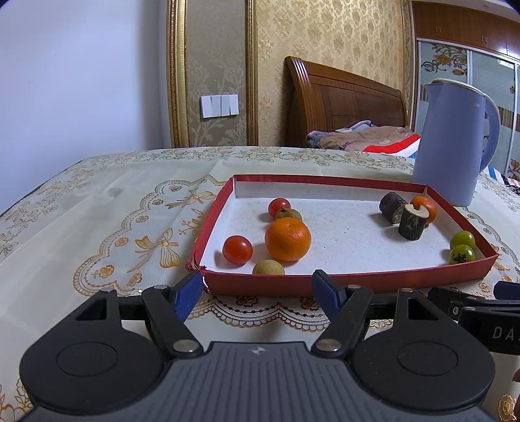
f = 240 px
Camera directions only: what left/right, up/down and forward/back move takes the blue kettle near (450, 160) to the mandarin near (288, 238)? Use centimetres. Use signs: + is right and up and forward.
-32.6, -12.1, -11.4

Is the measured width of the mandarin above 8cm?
no

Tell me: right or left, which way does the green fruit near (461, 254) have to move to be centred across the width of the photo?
left

